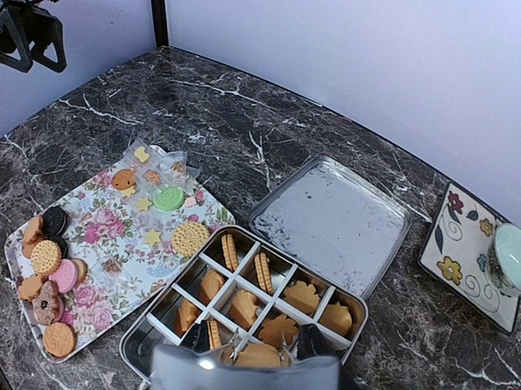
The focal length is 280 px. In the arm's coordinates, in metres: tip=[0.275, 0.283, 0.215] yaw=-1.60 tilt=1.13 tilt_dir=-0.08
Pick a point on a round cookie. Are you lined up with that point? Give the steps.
Round cookie: pixel (59, 336)
Going straight down, the gripper lands at: (236, 368)
Error right in the image ≈ -0.205 m
Error up in the image ≈ 0.006 m
Image right, in the arm's axes = (cos(yaw), sin(yaw)) = (cos(-1.60), sin(-1.60)) = (-0.029, -1.000)
Image up, in the arm's axes = (-sin(yaw), cos(yaw)) = (1.000, -0.029)
Move = error right × image right + error up × image up = -0.205 × (-0.029, -1.000) + 0.006 × (1.000, -0.029) = (0.012, 0.205) m
Target = tip + move = (0.275, 0.283) + (0.012, 0.205) = (0.287, 0.488) m
Length of the move = √(0.012² + 0.205²) = 0.205 m
Lined up (within 0.02 m)? 0.205 ≥ 0.02, so no
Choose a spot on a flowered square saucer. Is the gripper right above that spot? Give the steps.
Flowered square saucer: pixel (453, 255)
Going straight down, the gripper lands at: (236, 368)
Error right in the image ≈ 0.317 m
Error up in the image ≈ 0.123 m
Image right, in the arm's axes = (cos(yaw), sin(yaw)) = (cos(-1.60), sin(-1.60)) = (-0.029, -1.000)
Image up, in the arm's axes = (-sin(yaw), cos(yaw)) = (1.000, -0.029)
Move = error right × image right + error up × image up = 0.317 × (-0.029, -1.000) + 0.123 × (1.000, -0.029) = (0.114, -0.321) m
Target = tip + move = (0.275, 0.283) + (0.114, -0.321) = (0.389, -0.038) m
Length of the move = √(0.114² + (-0.321)²) = 0.341 m
Lined up (within 0.02 m)? 0.341 ≥ 0.02, so no
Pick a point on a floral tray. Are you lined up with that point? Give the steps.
Floral tray: pixel (106, 227)
Going straight down, the gripper lands at: (236, 368)
Error right in the image ≈ -0.181 m
Error up in the image ≈ 0.162 m
Image right, in the arm's axes = (cos(yaw), sin(yaw)) = (cos(-1.60), sin(-1.60)) = (-0.029, -1.000)
Image up, in the arm's axes = (-sin(yaw), cos(yaw)) = (1.000, -0.029)
Move = error right × image right + error up × image up = -0.181 × (-0.029, -1.000) + 0.162 × (1.000, -0.029) = (0.167, 0.176) m
Target = tip + move = (0.275, 0.283) + (0.167, 0.176) = (0.442, 0.459) m
Length of the move = √(0.167² + 0.176²) = 0.243 m
Lined up (within 0.02 m)? 0.243 ≥ 0.02, so no
